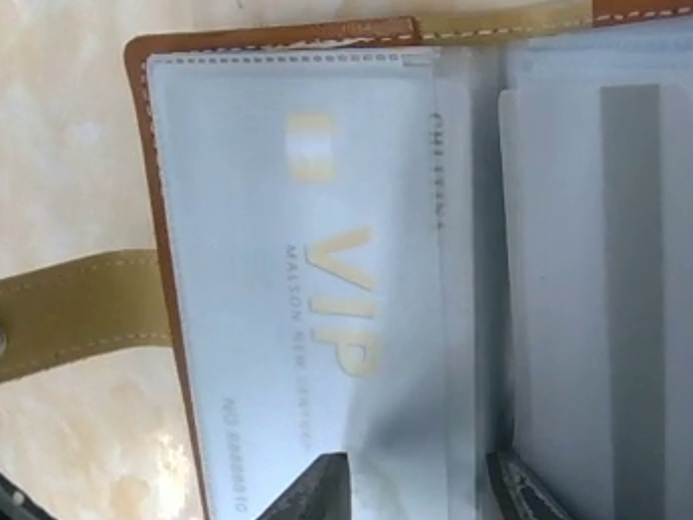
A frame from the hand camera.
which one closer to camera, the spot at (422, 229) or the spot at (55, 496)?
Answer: For the spot at (422, 229) versus the spot at (55, 496), closer to the camera is the spot at (422, 229).
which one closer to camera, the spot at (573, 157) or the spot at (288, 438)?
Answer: For the spot at (573, 157) versus the spot at (288, 438), closer to the camera is the spot at (573, 157).
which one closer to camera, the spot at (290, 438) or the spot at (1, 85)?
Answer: For the spot at (290, 438) versus the spot at (1, 85), closer to the camera is the spot at (290, 438).
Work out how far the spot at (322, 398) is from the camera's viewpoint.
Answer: The image puts the spot at (322, 398) at a depth of 14.7 cm.
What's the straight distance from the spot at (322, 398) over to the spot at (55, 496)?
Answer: Measured in 3D, the distance from the spot at (322, 398) to the spot at (55, 496) is 16.0 cm.
